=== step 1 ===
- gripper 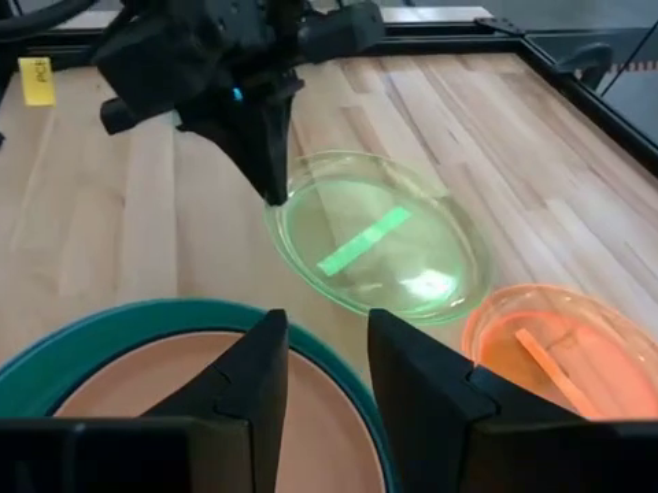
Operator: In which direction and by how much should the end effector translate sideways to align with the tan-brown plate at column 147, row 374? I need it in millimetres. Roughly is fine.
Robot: 98 mm left
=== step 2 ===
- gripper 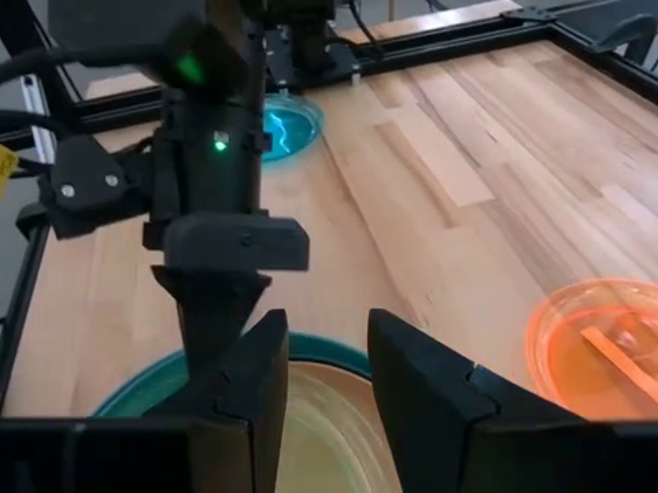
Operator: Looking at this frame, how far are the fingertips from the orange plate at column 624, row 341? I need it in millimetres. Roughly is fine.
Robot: 325 mm
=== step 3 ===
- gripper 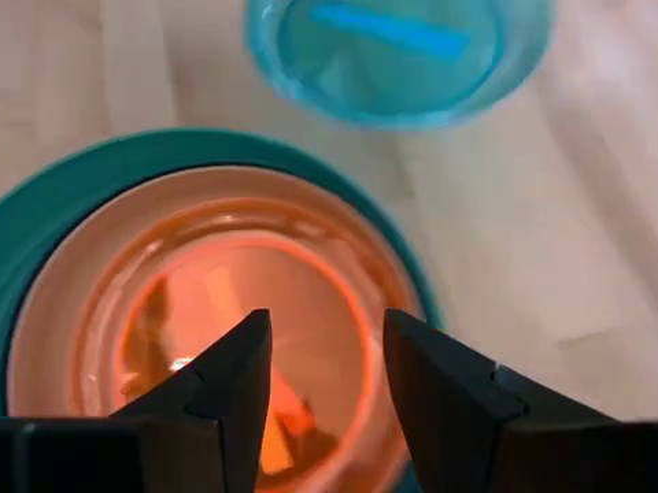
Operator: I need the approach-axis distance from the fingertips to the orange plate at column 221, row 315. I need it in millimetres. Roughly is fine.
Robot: 103 mm
